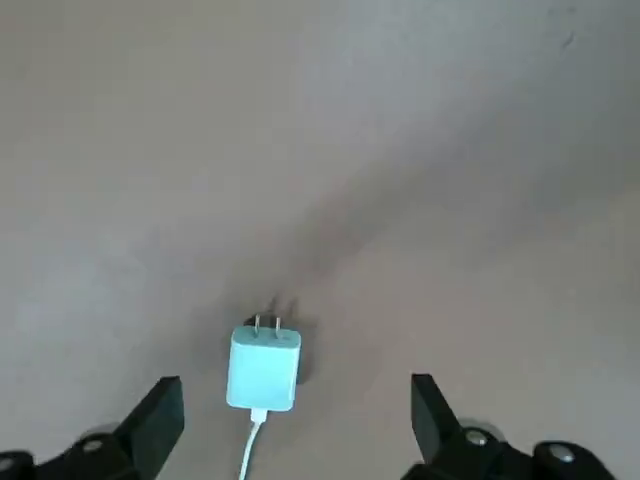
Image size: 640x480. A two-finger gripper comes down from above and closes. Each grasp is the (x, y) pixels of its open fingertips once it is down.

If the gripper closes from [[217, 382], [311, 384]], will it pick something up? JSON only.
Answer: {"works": true}

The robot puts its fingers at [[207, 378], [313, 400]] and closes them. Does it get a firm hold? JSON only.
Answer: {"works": true}

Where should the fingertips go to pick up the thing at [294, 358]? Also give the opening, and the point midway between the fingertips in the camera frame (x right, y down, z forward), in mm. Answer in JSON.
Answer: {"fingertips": [[217, 350], [314, 360]], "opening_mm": 63, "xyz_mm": [-36, 74, 252]}

